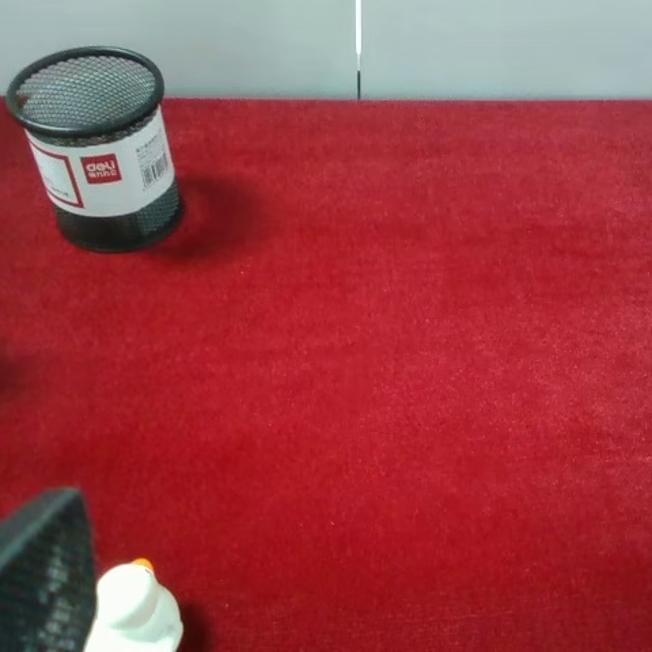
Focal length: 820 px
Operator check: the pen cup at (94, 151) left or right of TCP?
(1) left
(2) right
1

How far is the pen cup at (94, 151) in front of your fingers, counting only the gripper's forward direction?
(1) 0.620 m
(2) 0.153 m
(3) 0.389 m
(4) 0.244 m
3

